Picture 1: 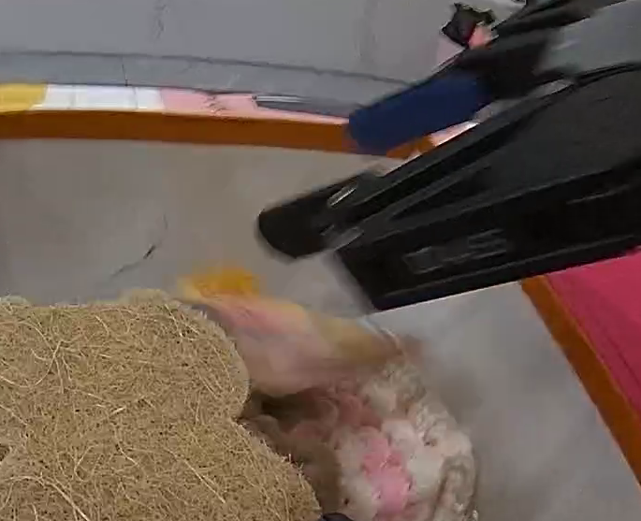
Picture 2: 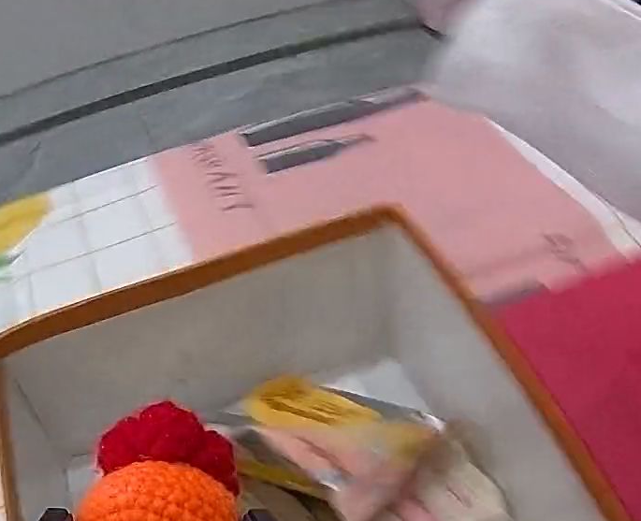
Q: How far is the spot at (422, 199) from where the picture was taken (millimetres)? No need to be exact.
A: About 525 millimeters
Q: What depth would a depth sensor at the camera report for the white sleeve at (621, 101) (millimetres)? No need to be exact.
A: About 97 millimeters
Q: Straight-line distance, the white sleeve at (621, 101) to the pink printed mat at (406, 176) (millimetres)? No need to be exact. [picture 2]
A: About 450 millimeters
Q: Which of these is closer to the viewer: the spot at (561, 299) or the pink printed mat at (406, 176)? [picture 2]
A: The spot at (561, 299)
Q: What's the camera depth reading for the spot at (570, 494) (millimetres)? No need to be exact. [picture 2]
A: About 238 millimeters
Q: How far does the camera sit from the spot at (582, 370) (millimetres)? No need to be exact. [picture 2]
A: About 261 millimeters
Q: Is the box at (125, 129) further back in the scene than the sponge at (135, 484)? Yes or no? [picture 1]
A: Yes
